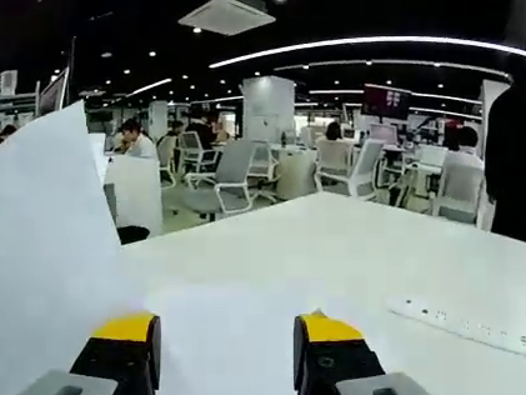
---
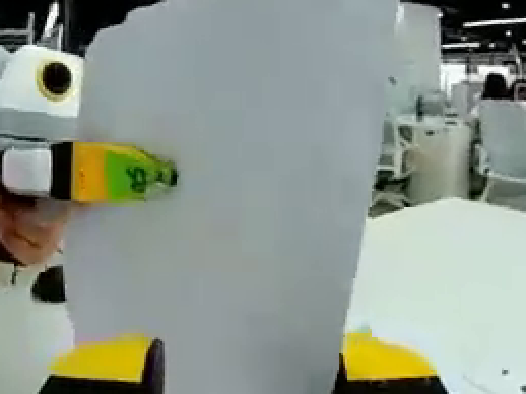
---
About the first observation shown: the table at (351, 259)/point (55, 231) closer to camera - point (55, 231)
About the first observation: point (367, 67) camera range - 463 cm
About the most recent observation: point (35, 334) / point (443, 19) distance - 641 cm
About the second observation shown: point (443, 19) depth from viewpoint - 545 cm
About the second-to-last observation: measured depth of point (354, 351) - 8 cm
